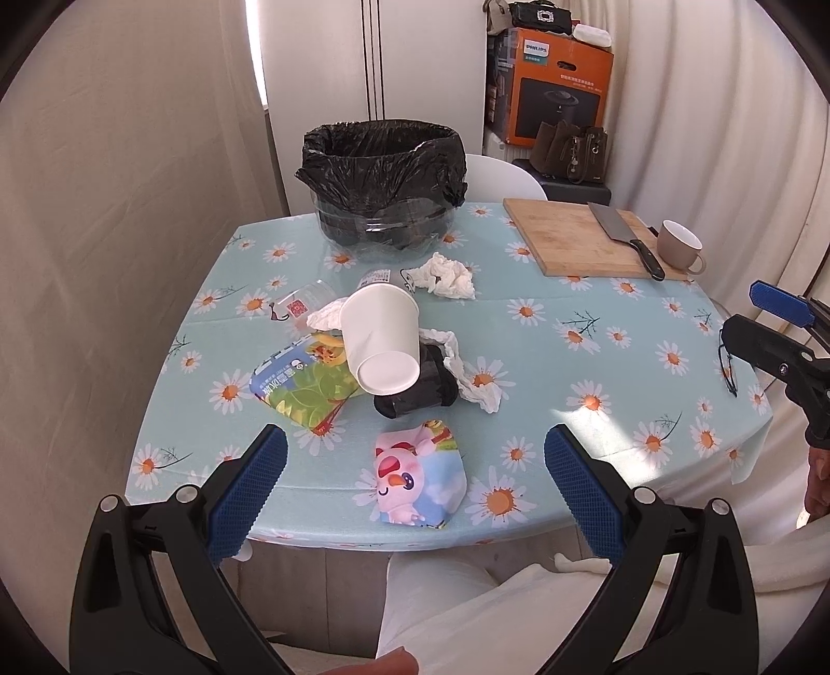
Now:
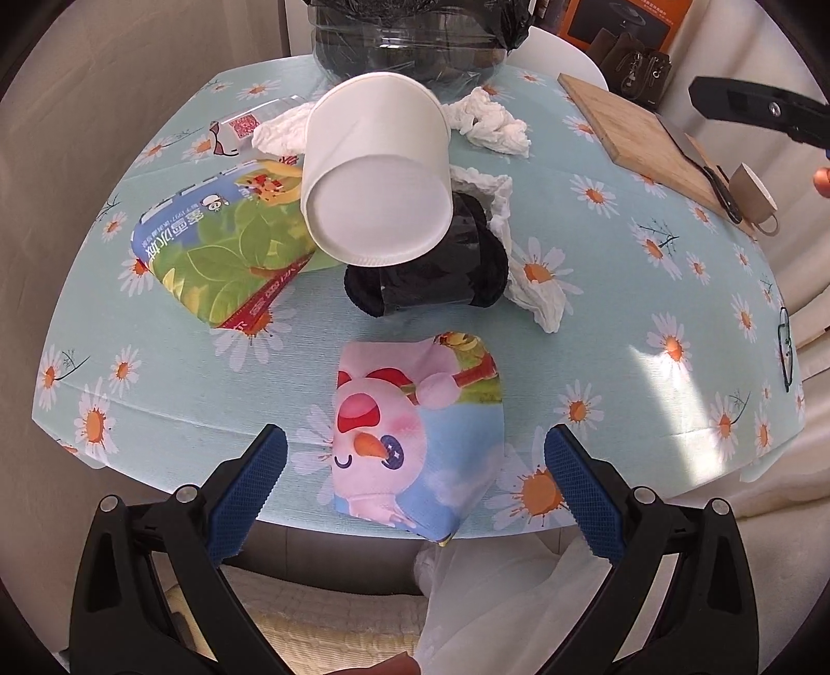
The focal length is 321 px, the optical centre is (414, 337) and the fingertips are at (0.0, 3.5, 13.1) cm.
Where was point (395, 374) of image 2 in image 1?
[405, 444]
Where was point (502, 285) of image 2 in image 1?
[456, 393]
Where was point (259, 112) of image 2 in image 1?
[302, 297]
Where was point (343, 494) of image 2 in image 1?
[385, 509]
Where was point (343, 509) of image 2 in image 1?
[385, 519]
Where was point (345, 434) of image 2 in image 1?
[383, 478]
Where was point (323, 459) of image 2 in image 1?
[372, 496]
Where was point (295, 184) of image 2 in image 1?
[340, 351]
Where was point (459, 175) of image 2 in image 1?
[426, 334]
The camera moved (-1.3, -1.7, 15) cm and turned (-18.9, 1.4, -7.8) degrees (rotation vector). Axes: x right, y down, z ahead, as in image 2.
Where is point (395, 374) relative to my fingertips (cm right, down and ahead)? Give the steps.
In image 1: (405, 444)
Lens distortion: too large to triangulate
Estimated depth ≈ 14.0 cm
Right of the camera = (x − centre x) × depth ÷ focal length = (395 − 414) × 14.0 ÷ 321 = -0.8 cm
Down from the camera = (y − centre y) × depth ÷ focal length = (374 − 337) × 14.0 ÷ 321 = 1.6 cm
Offset = (right, down, depth) − fingertips = (-0.8, 1.6, 14.0) − (0.0, 3.5, 13.1) = (-0.8, -1.9, 0.9) cm
Would closing now pinch that exact spot? maybe
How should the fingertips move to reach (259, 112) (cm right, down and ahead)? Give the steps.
In image 1: (302, 297)
Lens distortion: too large to triangulate
Estimated depth ≈ 16.3 cm
Right of the camera ≈ -10.8 cm
Down from the camera ≈ -15.7 cm
Offset = (right, down, depth) − fingertips = (-10.8, -15.7, 16.3) − (0.0, 3.5, 13.1) = (-10.8, -19.2, 3.2) cm
Would closing now pinch that exact spot? no
